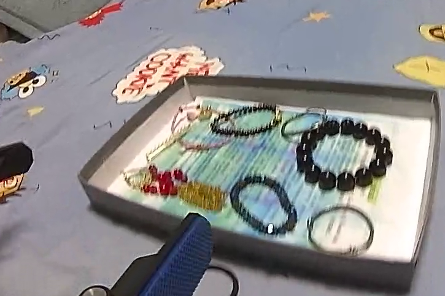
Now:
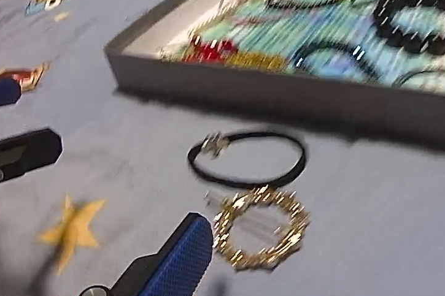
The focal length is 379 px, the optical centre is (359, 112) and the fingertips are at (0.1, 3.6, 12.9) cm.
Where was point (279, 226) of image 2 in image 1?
out of view
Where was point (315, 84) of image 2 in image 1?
[241, 237]
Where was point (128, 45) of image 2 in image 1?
[96, 170]
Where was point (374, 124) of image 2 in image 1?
[287, 263]
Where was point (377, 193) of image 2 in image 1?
out of view
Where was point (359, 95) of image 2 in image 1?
[274, 248]
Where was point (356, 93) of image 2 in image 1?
[271, 246]
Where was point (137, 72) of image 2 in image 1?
[106, 199]
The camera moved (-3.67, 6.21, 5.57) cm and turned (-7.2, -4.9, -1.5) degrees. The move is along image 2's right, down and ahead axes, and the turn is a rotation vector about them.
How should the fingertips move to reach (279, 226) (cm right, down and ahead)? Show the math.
Same point in image 1: out of view, so can't triangulate
Estimated depth ≈ 14.9 cm
Right of the camera ≈ -3.3 cm
Down from the camera ≈ 4.7 cm
From the fingertips = (right, down, depth) - fingertips = (-3.3, 4.7, 14.9) - (0.1, 3.6, 12.9) = (-3.4, 1.1, 2.0) cm
Between the fingers? no
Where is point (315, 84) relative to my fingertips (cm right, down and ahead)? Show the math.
Same point in image 1: (241, 237)
Lens distortion: too large to triangulate
Estimated depth ≈ 17.9 cm
Right of the camera = (x - centre x) · depth / focal length = (315 - 359) · 17.9 / 379 = -2.1 cm
Down from the camera = (y - centre y) · depth / focal length = (84 - 112) · 17.9 / 379 = -1.3 cm
From the fingertips = (right, down, depth) - fingertips = (-2.1, -1.3, 17.9) - (0.1, 3.6, 12.9) = (-2.2, -4.9, 5.0) cm
Between the fingers? no
